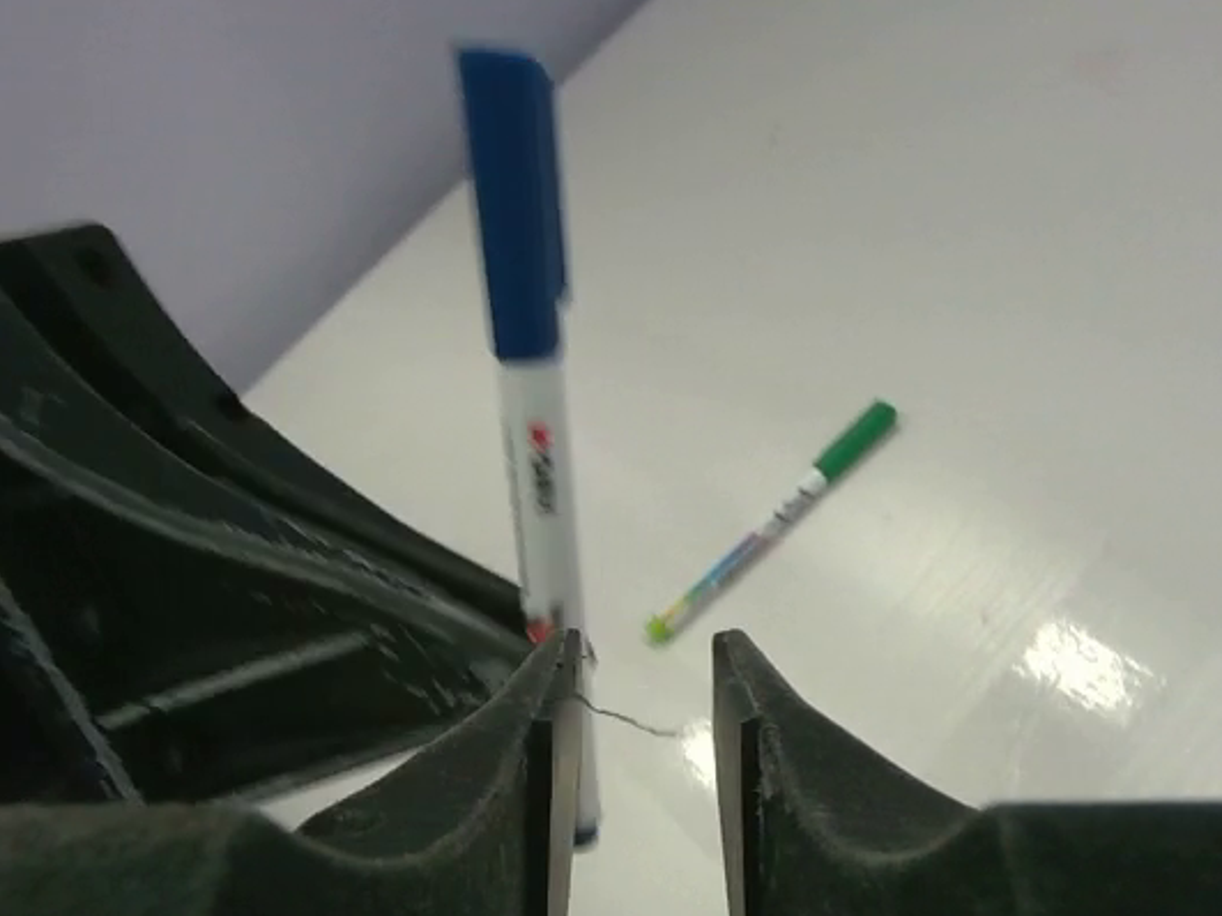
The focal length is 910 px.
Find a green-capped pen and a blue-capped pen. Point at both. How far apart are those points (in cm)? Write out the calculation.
Green-capped pen: at (785, 512), depth ≈ 38.3 cm
Blue-capped pen: at (528, 383), depth ≈ 13.6 cm
Gap in the image plane ≈ 7.5 cm
Depth gap = 38.3 - 13.6 = 24.7 cm
Straight-line distance = √(gap in the image plane² + depth gap²) = √(7.5² + 24.7²) = 25.8 cm
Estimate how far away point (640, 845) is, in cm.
34.1
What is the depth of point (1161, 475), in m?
0.331
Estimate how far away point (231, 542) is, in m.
0.145
